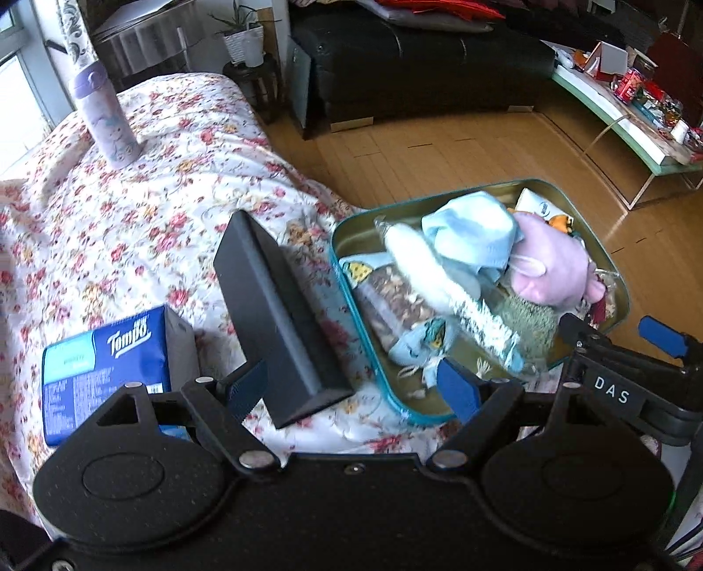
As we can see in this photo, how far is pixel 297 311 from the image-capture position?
0.720ft

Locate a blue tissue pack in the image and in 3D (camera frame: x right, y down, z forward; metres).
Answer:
(106,360), at (-0.184, 0.055, 0.187)

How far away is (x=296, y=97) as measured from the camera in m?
0.963

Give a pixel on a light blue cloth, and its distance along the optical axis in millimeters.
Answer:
[470,233], 220 millimeters

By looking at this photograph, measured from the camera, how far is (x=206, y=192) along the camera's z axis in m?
0.345

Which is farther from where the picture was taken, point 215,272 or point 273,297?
point 215,272

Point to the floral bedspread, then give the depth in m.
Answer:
[154, 220], 0.332 m

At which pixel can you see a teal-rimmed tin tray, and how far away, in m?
(360, 237), 0.324 m

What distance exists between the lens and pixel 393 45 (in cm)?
76.6

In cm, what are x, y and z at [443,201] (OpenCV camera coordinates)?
(9.4, -9.0, 33.1)

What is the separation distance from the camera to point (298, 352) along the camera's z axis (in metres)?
0.194

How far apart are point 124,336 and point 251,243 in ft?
0.401

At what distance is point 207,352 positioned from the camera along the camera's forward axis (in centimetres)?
25.5

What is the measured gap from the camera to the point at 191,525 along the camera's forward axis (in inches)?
1.52

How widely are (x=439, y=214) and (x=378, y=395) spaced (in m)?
0.146

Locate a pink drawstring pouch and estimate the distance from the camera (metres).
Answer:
(549, 264), 0.223 metres

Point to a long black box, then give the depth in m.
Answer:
(273, 308), 0.210 m

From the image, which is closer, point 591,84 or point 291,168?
point 291,168

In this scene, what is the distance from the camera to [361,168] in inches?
36.40

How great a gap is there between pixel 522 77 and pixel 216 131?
1.162m

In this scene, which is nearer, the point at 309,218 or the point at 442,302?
the point at 442,302

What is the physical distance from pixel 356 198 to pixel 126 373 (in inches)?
29.94

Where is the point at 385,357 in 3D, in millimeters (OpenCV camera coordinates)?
(25, 55, 252)
